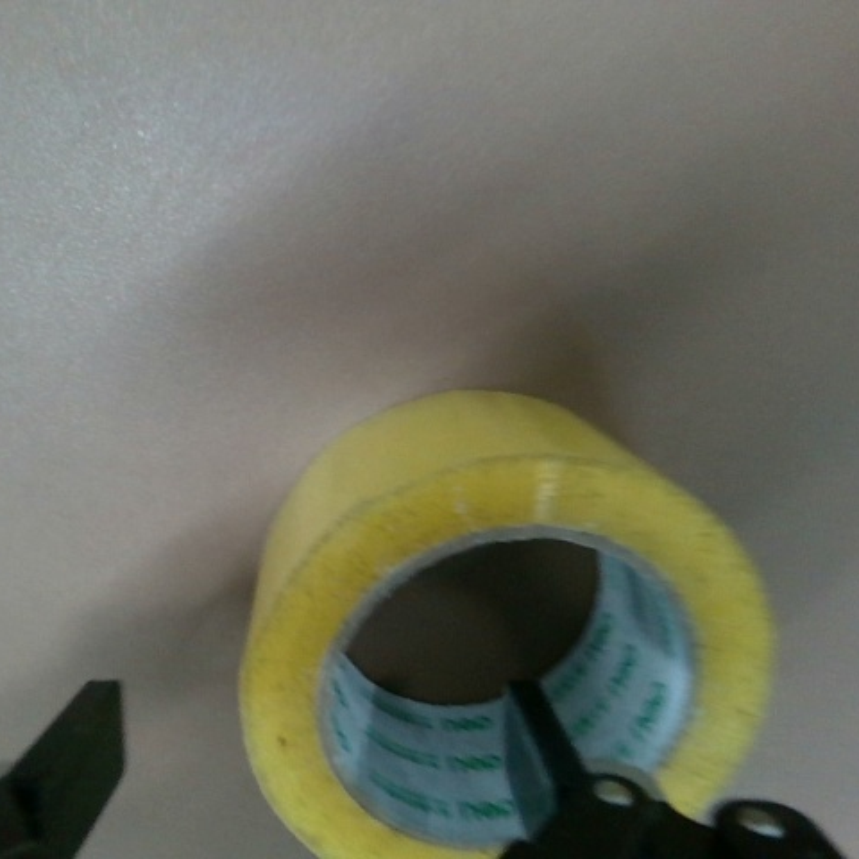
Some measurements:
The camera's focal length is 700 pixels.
Figure out the distance from the fingertips to the tape.
Options: 78 millimetres | 40 millimetres | 20 millimetres
20 millimetres
